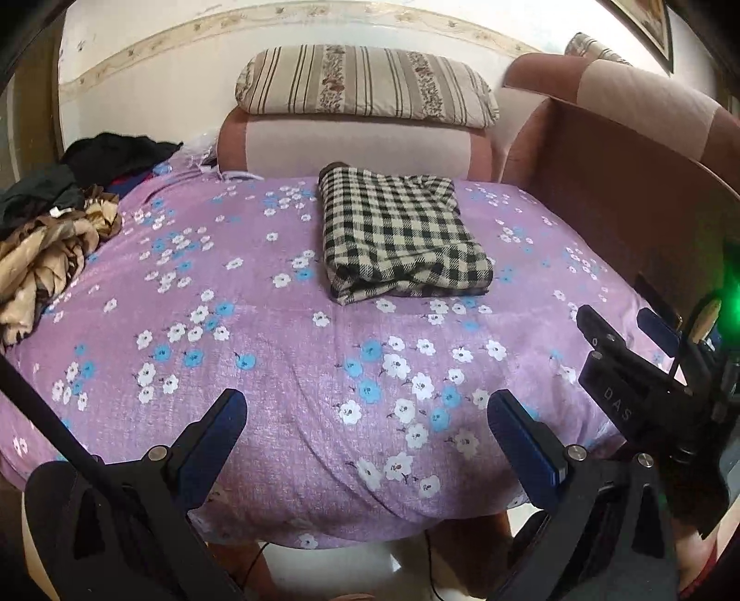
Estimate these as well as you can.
- Tell me the distance between the camera and the surface at (485, 139). Report lengths in millimetres.
= 717
- What's the extra depth of the surface at (417, 137) beyond the surface at (541, 394)? Report lengths in millimetres.
= 426
- I'd like the distance from the camera to the surface at (526, 176). Report lengths in millimetres.
= 766
- For my depth test, please say which of the surface at (225, 161) and the surface at (186, 371) is the farther object.
= surface at (225, 161)
- Determine the distance from the surface at (485, 139) to the surface at (186, 371). Report lengths in millimetres.
= 933
- What distance is the surface at (394, 141) from the camera at? Report lengths in millimetres.
= 662
